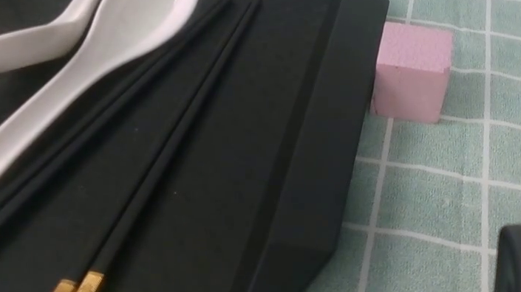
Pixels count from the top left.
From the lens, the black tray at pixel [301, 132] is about 29.4 centimetres away.
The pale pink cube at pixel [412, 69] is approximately 3.5 centimetres in width.
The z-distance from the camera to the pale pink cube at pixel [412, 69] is 32.4 centimetres.
